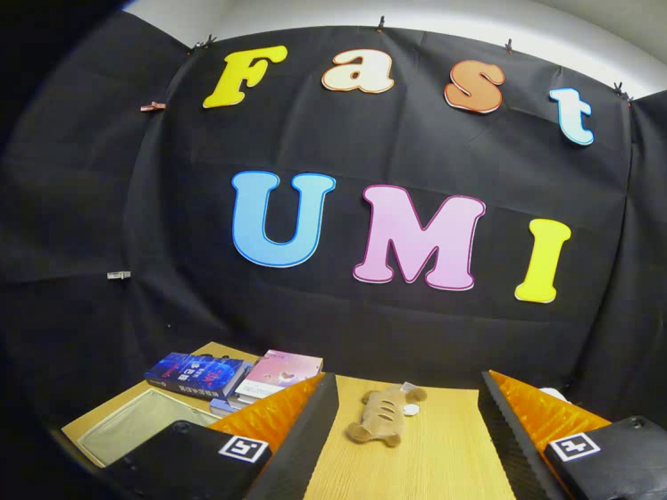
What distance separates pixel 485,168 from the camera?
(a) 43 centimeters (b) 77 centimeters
(b)
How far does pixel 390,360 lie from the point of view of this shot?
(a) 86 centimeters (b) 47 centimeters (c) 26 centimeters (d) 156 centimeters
(a)
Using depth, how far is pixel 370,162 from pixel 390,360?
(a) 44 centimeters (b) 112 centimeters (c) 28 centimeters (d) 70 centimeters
(d)
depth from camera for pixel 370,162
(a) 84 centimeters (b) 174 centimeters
(a)
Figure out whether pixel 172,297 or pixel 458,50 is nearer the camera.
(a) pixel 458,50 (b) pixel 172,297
(a)
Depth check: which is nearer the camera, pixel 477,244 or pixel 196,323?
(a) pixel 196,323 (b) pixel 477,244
(b)
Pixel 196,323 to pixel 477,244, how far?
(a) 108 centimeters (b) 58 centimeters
(a)
